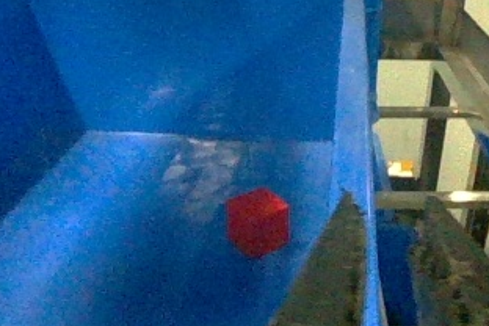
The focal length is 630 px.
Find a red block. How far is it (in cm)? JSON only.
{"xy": [259, 231], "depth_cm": 47.7}
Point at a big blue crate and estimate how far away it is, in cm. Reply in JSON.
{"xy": [39, 138], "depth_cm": 65.1}
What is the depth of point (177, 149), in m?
0.641
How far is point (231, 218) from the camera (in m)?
0.487
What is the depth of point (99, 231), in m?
0.514
